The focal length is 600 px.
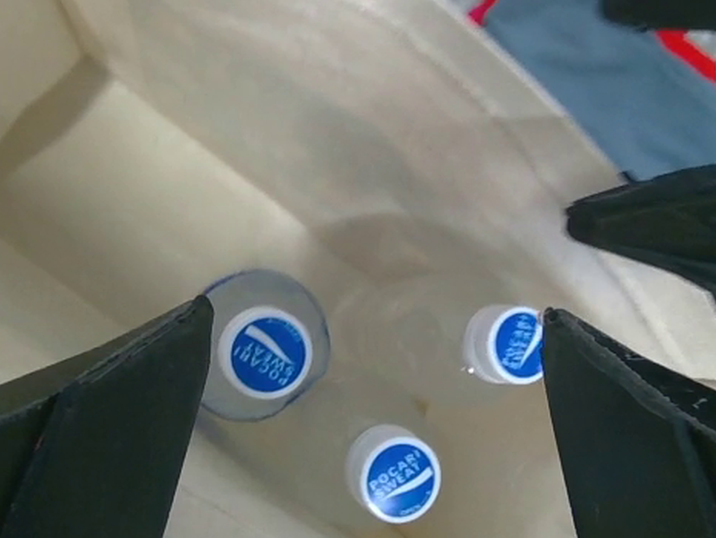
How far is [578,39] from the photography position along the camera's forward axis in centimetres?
42.9

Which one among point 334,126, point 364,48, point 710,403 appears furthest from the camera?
point 334,126

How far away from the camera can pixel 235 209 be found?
406mm

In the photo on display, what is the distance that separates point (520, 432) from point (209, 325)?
0.175m

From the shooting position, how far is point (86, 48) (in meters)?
0.367

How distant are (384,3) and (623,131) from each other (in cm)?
31.9

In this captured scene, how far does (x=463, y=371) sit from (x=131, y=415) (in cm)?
16.6

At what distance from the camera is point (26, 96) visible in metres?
0.334

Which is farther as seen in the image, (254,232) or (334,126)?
(254,232)

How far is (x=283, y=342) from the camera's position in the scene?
0.202 metres

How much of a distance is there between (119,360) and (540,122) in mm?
139

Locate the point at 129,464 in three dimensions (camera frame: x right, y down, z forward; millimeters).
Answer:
(-40, 35, 110)

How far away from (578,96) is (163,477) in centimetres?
39.5

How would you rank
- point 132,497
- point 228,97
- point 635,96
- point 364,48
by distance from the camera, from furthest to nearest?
point 635,96, point 228,97, point 364,48, point 132,497

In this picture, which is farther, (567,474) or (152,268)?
(152,268)

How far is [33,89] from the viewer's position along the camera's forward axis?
0.337 m

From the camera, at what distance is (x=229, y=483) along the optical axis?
21.5 cm

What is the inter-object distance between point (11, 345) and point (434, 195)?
0.180 m

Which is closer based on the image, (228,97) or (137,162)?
(228,97)

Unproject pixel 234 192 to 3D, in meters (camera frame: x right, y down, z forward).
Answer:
(-0.082, -0.051, 0.407)

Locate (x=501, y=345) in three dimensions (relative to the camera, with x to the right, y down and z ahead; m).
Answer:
(0.054, 0.028, 0.222)

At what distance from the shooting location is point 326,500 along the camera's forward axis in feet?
0.846

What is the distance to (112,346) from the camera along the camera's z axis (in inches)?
4.47
